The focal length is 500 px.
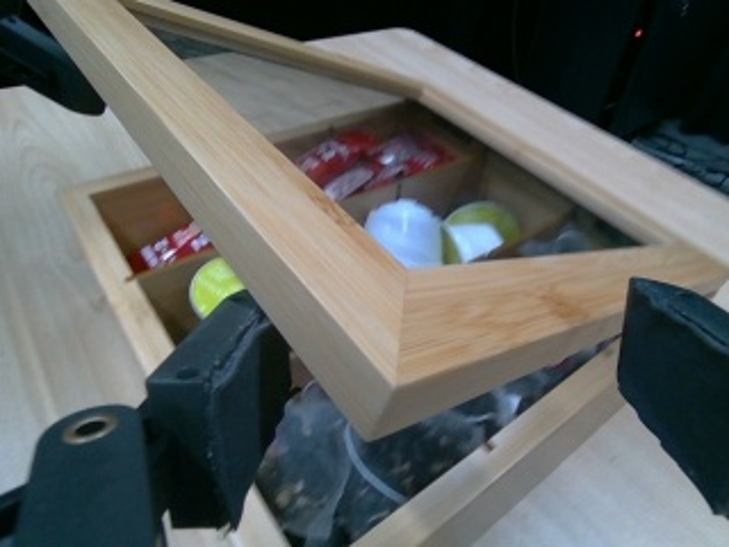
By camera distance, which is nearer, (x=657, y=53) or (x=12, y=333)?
(x=12, y=333)

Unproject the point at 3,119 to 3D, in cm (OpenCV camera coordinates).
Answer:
(-30.0, -12.9, 44.3)

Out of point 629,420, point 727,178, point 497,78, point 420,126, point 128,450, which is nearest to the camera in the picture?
point 128,450

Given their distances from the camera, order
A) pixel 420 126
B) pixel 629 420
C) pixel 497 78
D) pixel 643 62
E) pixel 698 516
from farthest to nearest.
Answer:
pixel 643 62 → pixel 497 78 → pixel 420 126 → pixel 629 420 → pixel 698 516

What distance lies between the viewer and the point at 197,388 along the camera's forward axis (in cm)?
6.5

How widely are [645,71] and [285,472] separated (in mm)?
1792

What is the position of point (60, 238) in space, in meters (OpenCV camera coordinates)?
(-0.195, -0.023, 0.338)

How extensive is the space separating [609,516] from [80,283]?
12.26 inches

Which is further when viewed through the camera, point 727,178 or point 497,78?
point 727,178

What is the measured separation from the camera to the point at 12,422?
0.800 ft

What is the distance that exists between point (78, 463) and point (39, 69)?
217 millimetres

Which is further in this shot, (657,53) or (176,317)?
(657,53)

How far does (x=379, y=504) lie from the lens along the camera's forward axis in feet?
0.519

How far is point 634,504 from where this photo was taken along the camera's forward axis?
21.8 cm

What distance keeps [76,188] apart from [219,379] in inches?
8.95

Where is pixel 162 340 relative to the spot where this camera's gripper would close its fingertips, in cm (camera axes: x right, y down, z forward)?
(-9.2, 1.8, 7.6)

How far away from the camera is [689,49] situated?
1625mm

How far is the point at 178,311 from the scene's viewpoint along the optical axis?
0.225m

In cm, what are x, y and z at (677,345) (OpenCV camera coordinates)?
(5.0, 1.2, 7.5)

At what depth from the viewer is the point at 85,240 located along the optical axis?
0.746 ft

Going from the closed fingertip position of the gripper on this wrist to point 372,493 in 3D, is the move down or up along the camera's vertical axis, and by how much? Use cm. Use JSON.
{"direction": "down", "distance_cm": 6.5}

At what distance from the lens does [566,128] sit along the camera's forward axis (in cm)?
49.0

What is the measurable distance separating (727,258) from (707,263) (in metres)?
0.182

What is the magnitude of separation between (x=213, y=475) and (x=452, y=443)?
12.2cm

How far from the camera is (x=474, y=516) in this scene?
0.552 ft

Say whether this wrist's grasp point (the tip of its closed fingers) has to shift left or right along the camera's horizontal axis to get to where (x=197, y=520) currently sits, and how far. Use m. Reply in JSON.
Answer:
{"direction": "left", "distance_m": 0.043}

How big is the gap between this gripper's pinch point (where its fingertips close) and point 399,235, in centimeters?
13.7
